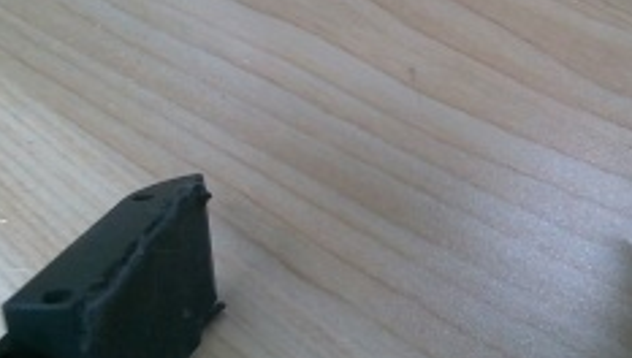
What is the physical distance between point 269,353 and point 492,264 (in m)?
0.041

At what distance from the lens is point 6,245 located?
4.50 inches

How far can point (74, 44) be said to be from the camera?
0.135m

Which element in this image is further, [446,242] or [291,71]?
[291,71]

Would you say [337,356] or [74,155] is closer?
[337,356]

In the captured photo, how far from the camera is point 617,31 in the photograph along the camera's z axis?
12.1cm

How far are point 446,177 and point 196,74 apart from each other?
57mm

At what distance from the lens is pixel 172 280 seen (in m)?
0.075

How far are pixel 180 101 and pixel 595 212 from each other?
0.085 meters

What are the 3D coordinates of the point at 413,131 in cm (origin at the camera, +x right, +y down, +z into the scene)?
(2.0, -0.9, 11.5)

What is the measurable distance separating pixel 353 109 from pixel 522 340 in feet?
0.178

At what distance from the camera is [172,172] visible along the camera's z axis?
0.386 ft

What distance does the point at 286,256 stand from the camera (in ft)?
0.350

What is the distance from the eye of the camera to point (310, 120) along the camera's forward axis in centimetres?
11.9

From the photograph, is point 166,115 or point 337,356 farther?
point 166,115

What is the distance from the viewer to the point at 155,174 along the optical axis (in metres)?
0.118

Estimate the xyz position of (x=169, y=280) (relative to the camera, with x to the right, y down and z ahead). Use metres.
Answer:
(-0.017, 0.012, 0.074)

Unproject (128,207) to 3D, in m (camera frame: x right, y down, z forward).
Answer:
(-0.023, 0.003, 0.077)

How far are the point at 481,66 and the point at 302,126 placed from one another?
4.0 cm

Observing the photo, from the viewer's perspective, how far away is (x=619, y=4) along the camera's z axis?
124mm
